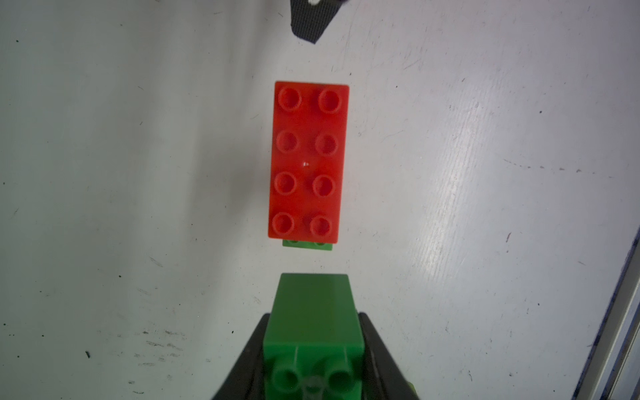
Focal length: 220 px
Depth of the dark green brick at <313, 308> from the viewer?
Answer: Around 8.7 centimetres.
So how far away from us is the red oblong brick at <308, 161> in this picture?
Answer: Around 9.4 centimetres.
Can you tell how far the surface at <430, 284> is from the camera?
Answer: Around 23.6 centimetres.
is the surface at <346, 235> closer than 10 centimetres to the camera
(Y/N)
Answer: N.
